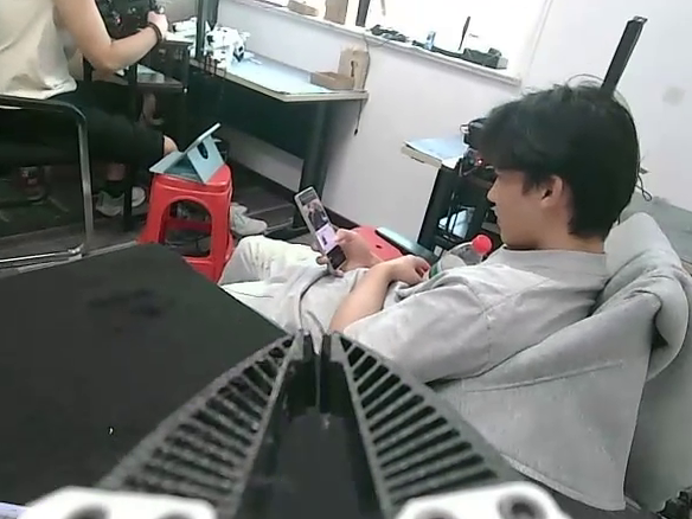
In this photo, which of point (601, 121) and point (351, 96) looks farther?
point (351, 96)

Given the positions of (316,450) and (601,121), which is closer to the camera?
(316,450)

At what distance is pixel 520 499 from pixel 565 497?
706 millimetres

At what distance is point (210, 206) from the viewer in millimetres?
2100

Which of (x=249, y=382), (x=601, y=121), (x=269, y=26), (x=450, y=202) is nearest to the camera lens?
(x=249, y=382)

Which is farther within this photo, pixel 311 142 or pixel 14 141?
pixel 311 142

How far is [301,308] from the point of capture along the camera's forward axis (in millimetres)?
1029

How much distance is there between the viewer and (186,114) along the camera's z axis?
258.2cm

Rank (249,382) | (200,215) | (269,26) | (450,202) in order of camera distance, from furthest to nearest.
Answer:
(269,26) → (200,215) → (450,202) → (249,382)

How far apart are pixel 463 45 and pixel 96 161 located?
1.613 m

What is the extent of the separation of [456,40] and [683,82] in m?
0.948

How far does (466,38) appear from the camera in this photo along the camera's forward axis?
2328mm

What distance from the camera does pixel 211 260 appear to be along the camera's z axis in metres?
2.175

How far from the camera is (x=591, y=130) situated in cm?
71.3

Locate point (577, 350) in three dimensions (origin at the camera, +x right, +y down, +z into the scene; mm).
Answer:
(284, 111, 662)

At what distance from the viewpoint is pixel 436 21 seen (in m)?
2.434

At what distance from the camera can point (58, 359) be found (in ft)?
2.006

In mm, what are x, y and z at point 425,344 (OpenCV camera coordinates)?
(112, 118, 752)

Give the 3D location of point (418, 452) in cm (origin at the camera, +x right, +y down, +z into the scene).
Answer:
(1.3, 3.4, 9.6)

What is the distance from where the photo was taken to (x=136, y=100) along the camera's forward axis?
7.411 feet

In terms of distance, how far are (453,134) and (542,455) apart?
2015mm

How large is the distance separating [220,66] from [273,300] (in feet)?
6.149

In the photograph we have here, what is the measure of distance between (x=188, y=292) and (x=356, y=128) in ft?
7.250
